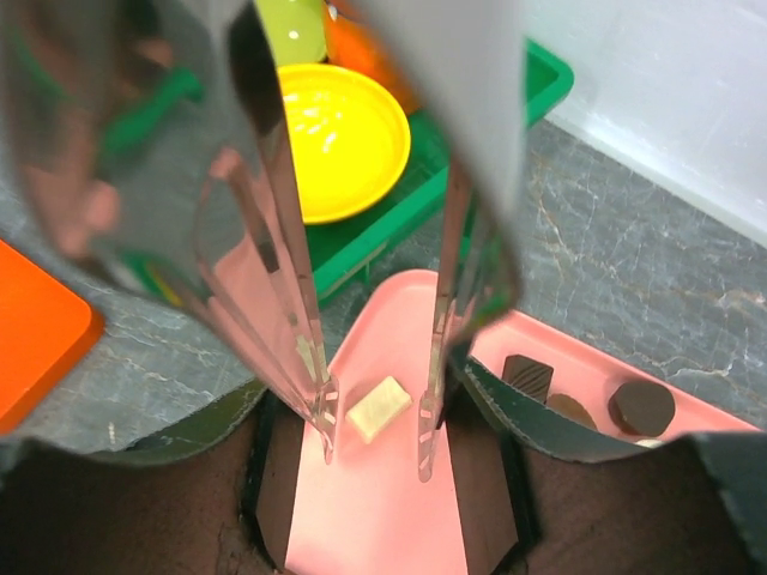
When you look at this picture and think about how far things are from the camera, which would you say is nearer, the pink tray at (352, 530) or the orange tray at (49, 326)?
Going with the pink tray.
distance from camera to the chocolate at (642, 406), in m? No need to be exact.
Roughly 0.26 meters from the viewpoint.
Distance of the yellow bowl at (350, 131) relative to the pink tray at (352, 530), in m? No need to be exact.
That's roughly 0.24 meters.
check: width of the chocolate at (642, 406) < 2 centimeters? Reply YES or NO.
NO
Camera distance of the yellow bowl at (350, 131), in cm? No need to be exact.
Roughly 30 centimeters from the viewpoint.
